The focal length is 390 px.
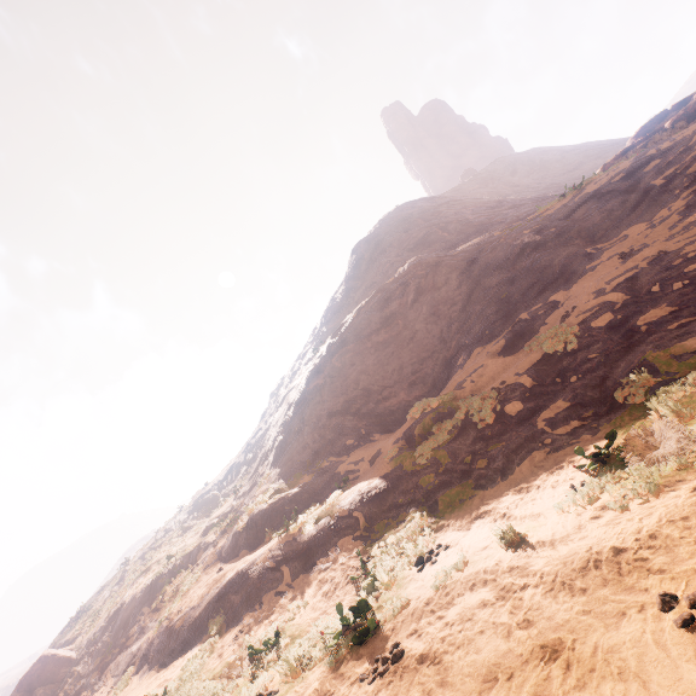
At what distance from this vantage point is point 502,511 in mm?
7682

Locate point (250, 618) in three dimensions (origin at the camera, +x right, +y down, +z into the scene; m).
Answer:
(-2.88, 8.02, 11.11)

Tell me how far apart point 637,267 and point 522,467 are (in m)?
6.43

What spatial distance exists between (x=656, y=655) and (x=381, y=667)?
3.69 meters

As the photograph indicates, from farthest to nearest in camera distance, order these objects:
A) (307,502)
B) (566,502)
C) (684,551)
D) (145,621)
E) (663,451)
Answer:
(145,621)
(307,502)
(566,502)
(663,451)
(684,551)

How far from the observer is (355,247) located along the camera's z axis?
41.9 m

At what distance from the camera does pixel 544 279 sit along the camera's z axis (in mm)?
14501

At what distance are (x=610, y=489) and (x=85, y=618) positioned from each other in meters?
37.4

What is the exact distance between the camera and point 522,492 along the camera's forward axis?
308 inches

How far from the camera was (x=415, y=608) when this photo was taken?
6.33 meters

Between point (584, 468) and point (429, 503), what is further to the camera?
point (429, 503)

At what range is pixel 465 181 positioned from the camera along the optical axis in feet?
196

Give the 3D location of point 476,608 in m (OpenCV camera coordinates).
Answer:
(1.78, 3.61, 5.22)

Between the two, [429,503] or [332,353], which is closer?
[429,503]

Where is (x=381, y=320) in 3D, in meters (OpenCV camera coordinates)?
(1.84, -1.46, 21.56)

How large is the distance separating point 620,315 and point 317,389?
15310mm

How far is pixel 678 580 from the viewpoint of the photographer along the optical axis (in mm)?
3526

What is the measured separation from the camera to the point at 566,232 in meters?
15.4

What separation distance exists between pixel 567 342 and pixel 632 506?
5.90 m

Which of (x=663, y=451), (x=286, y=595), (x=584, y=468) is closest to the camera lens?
(x=663, y=451)

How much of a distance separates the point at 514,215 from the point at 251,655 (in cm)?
2872

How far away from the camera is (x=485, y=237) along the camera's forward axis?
21.4 meters

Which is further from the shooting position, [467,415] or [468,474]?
[467,415]
